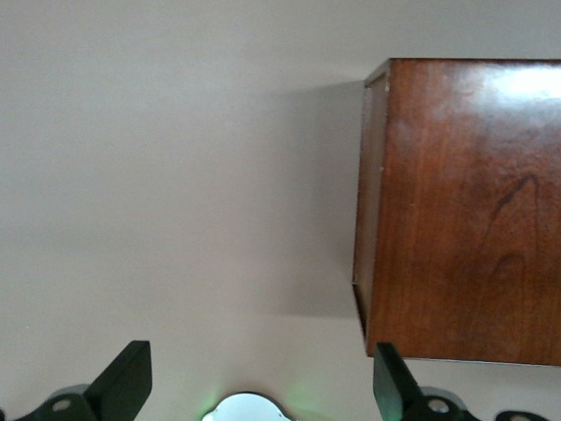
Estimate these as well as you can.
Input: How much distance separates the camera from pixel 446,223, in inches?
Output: The depth is 16.3 inches.
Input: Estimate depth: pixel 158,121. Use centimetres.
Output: 63.1 centimetres.
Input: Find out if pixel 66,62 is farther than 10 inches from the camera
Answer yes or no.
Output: yes
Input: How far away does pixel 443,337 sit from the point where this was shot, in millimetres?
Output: 443 millimetres, roughly.
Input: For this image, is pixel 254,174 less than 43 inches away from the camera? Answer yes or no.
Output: yes
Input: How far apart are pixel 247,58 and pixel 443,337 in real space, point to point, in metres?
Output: It comes to 0.485 metres.
